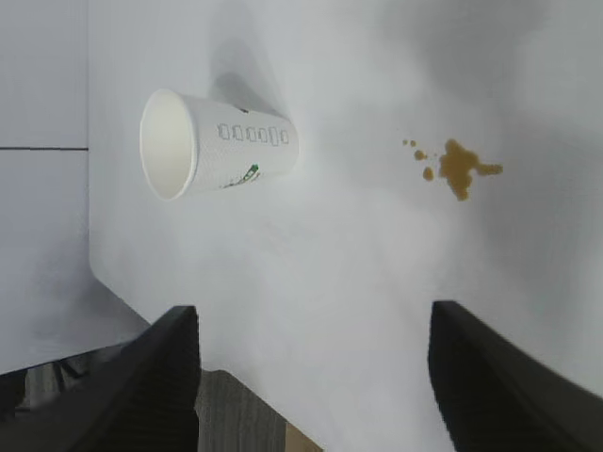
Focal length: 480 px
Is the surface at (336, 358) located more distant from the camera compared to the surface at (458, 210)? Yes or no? Yes.
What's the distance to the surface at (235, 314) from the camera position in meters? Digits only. 0.478
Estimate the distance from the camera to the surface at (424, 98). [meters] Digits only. 0.318
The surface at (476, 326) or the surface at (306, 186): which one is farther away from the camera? surface at (306, 186)
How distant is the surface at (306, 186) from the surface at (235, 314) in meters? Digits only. 0.160
